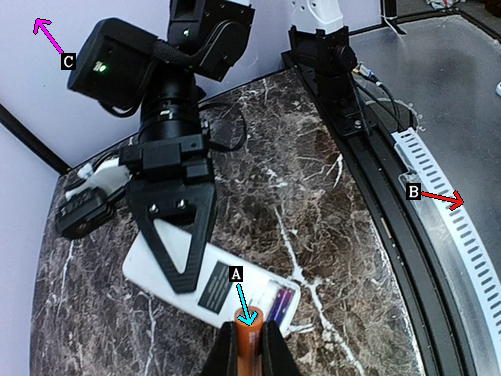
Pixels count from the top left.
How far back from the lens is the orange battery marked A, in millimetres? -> 81 mm
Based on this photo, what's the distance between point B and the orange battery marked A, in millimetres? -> 342 mm
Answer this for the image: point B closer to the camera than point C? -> yes
